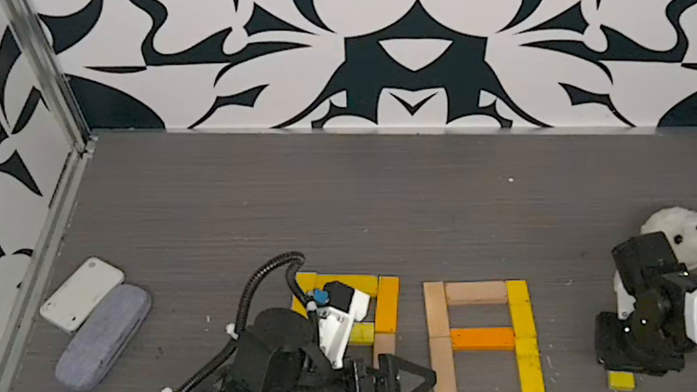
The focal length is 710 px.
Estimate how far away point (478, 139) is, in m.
1.230
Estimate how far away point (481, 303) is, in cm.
101.2
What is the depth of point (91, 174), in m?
1.206
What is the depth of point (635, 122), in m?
1.277
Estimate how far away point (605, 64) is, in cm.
118.0
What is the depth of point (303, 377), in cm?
71.4
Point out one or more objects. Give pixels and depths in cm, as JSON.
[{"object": "amber orange block", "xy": [388, 291], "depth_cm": 102.4}, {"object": "natural wood block", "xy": [436, 290], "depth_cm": 101.6}, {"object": "orange block", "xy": [502, 339], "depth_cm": 97.1}, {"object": "purple grey pouch", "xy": [107, 336], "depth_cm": 94.6}, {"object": "white small device", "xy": [86, 290], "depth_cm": 100.2}]
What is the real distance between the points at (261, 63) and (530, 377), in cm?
65.5
